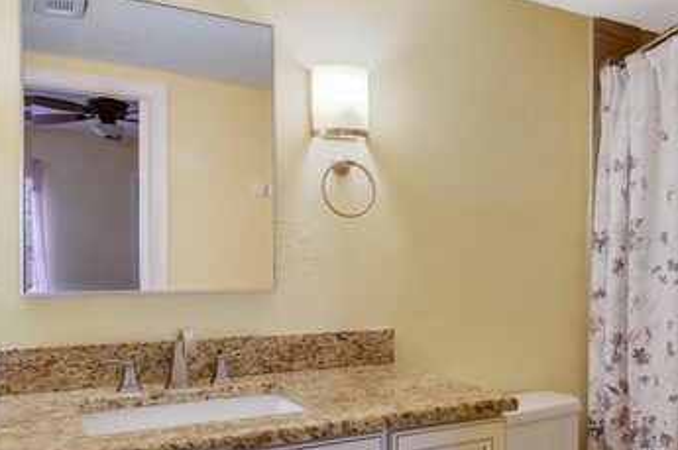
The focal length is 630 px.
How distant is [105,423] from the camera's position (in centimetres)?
142

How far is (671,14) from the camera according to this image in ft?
7.75

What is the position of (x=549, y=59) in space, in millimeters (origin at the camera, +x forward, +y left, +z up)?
(2332, -786, 607)

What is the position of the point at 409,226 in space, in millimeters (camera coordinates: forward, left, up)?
(2026, -234, -10)

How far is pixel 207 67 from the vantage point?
5.92 feet

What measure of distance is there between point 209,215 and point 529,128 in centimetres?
121

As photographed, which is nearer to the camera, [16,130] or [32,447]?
[32,447]

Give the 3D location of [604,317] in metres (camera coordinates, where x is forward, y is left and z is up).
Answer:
(2.20, -0.98, -0.34)

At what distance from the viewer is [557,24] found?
7.73 feet

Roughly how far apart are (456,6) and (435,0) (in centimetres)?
9

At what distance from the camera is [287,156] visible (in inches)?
73.8

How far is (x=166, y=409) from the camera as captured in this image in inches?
59.7

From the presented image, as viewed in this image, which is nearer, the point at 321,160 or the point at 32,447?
the point at 32,447

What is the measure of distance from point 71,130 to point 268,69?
55 cm

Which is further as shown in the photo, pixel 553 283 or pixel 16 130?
pixel 553 283

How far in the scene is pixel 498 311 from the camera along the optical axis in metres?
2.15

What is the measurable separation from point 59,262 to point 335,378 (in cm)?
75

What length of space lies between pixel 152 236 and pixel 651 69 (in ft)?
5.78

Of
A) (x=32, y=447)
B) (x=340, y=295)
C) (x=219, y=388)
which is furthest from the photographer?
(x=340, y=295)

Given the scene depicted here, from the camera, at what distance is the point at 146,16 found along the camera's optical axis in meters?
1.75

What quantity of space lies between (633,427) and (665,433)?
0.52 ft

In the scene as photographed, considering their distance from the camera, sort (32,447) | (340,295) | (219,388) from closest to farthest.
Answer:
(32,447)
(219,388)
(340,295)

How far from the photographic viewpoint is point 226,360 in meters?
1.72
